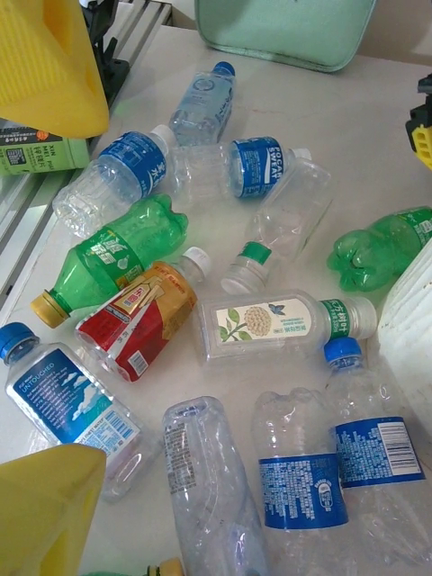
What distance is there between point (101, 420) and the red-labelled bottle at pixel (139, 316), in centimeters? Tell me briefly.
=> Around 7.9 centimeters, point to point.
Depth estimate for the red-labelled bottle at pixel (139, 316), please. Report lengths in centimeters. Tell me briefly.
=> It's roughly 27.5 centimeters from the lens.
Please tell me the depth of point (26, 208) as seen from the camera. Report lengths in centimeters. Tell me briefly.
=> The camera is 39.7 centimeters from point (26, 208).
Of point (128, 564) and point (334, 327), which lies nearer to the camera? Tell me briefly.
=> Going with point (128, 564).
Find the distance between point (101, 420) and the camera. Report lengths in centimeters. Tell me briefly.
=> That's 24.2 centimeters.
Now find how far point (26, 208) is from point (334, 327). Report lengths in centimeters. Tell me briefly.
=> Around 35.2 centimeters, point to point.
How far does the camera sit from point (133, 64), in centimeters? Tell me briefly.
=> Somewhere near 55.0 centimeters.
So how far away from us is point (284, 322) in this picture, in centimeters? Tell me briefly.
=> I'd say 28.1 centimeters.
